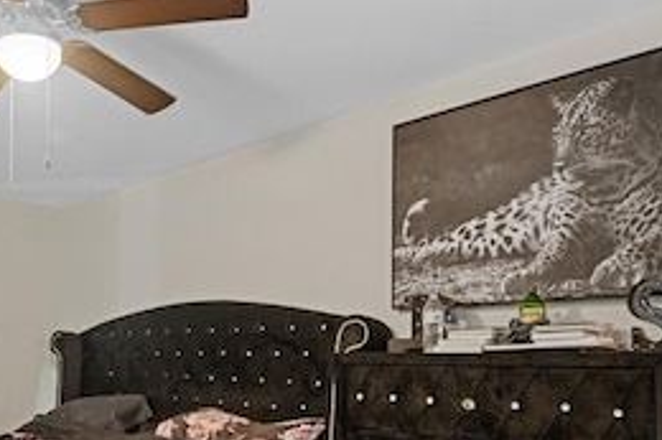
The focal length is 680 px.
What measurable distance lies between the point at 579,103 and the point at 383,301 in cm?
104

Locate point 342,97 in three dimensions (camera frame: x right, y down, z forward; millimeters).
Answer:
(9, -525, 3313)

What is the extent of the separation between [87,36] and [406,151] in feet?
4.79

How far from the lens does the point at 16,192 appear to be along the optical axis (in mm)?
4426

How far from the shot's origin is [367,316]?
324 cm

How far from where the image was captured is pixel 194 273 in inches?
157

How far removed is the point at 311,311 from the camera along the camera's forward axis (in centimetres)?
342

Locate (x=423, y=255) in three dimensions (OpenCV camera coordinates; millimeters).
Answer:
(356, 173, 3098)

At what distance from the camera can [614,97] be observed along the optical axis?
9.14ft

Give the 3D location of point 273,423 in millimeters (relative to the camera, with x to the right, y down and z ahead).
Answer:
(-277, 993, 3246)

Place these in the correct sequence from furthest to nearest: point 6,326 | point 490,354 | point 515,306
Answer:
point 6,326 → point 515,306 → point 490,354

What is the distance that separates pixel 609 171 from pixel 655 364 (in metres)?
0.86

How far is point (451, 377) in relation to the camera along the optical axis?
2.38 m

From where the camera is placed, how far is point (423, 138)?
10.5 feet

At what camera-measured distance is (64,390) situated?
4.19 metres

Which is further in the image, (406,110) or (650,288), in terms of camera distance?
(406,110)

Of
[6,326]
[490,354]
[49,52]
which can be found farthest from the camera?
[6,326]

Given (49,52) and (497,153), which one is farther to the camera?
(497,153)

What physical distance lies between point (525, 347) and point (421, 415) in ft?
1.29

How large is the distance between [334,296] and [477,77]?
1.09 m

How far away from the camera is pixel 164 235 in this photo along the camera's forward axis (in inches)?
165

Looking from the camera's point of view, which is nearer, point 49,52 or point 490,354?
point 49,52

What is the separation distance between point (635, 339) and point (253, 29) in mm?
1623
